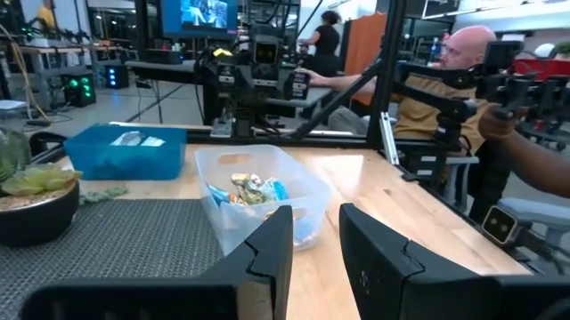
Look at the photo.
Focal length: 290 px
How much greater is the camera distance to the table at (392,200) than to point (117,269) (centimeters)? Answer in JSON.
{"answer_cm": 21.4}
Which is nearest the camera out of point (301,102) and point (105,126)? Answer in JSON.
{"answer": "point (105,126)"}
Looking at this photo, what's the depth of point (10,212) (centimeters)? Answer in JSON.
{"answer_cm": 29.4}
